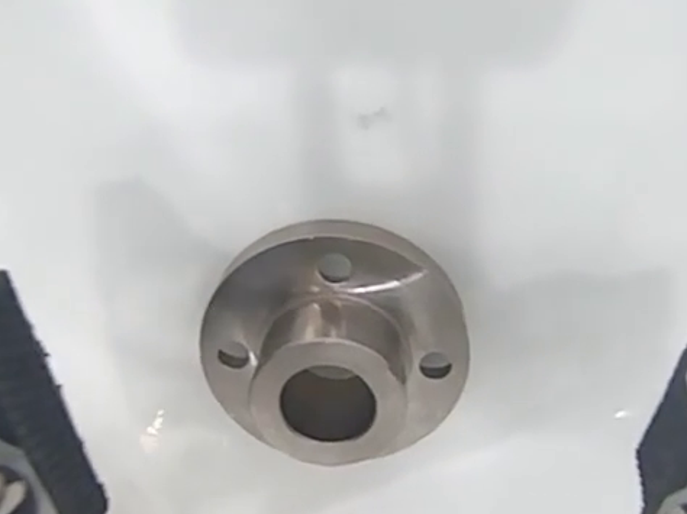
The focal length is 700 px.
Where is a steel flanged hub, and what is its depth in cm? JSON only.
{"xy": [336, 359], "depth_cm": 12.9}
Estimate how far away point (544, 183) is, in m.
0.131
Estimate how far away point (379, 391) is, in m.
0.132
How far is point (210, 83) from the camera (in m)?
0.127
